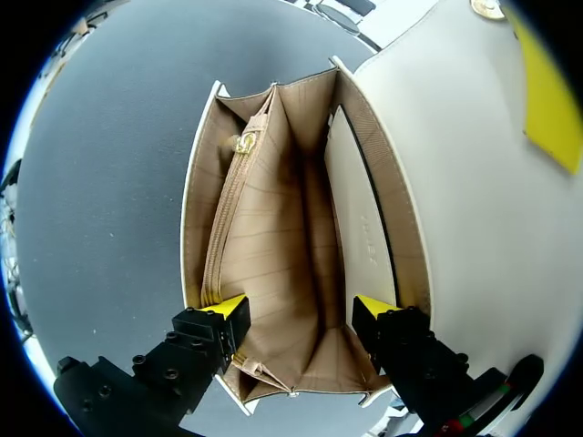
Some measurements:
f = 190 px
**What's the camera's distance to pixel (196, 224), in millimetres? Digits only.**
90

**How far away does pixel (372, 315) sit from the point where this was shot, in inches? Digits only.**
3.2

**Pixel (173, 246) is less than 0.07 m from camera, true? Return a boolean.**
false

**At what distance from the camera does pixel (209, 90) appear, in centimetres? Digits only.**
15.2

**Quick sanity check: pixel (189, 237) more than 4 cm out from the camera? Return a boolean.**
true

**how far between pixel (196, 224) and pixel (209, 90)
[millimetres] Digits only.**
165

